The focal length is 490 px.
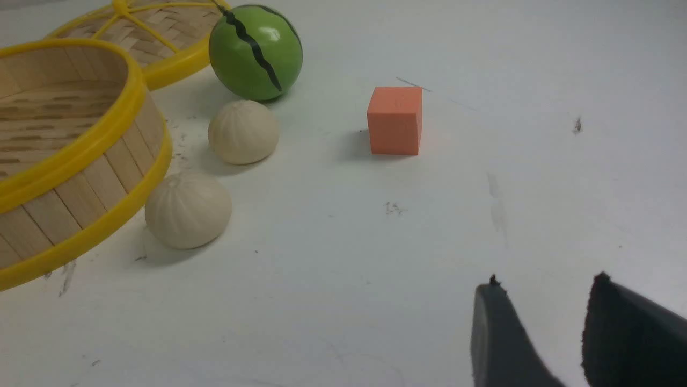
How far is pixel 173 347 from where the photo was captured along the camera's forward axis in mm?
262

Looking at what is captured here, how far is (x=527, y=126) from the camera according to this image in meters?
0.359

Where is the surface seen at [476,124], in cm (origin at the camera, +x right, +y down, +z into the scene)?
(9.3, -5.8, 36.8)

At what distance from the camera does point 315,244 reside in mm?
302

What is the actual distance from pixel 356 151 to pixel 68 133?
21.6 centimetres

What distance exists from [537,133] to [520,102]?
4.0 centimetres

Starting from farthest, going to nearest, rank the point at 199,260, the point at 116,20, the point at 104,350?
the point at 116,20 → the point at 199,260 → the point at 104,350

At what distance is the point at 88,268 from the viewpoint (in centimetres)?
31.2

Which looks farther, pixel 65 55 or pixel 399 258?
pixel 65 55

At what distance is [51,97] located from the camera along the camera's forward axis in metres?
0.411

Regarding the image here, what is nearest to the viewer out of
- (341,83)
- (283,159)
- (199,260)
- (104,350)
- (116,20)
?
(104,350)

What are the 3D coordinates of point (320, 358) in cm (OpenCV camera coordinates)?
(-1.7, 7.9, 24.6)

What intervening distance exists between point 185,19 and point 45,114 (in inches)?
7.27

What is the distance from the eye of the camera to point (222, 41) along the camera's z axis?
1.237ft

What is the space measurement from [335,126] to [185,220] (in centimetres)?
15.0

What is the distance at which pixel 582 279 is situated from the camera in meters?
0.262

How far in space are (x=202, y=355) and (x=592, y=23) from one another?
43.3cm

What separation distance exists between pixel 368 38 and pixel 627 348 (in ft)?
1.441

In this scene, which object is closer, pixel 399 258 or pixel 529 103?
pixel 399 258

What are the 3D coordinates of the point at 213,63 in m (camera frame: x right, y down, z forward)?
(-0.112, -0.111, 0.391)

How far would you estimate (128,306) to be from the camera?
0.286 m

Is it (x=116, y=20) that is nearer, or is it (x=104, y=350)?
(x=104, y=350)

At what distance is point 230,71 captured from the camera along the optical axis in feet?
1.265
